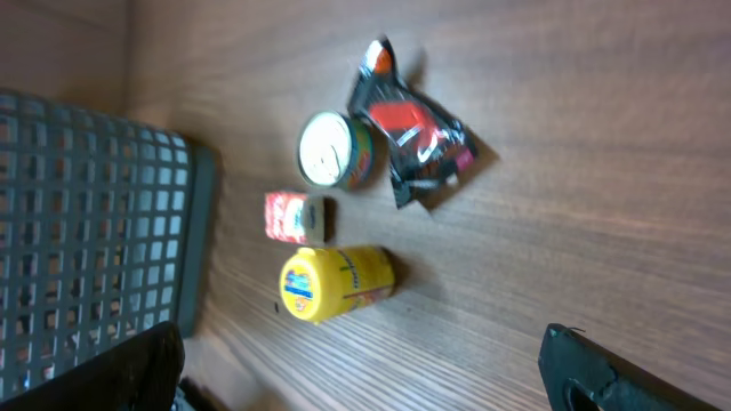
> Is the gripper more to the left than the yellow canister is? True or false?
false
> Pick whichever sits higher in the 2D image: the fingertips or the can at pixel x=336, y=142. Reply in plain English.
In the 2D image, the can at pixel x=336, y=142 appears higher than the fingertips.
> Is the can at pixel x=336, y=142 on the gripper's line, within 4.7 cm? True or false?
true
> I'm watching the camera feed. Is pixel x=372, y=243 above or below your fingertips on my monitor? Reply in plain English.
Pixel x=372, y=243 appears above the fingertips in the picture.
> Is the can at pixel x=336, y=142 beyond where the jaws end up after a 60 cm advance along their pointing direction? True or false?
false
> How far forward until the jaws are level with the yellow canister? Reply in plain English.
16.8 cm along the approach axis.
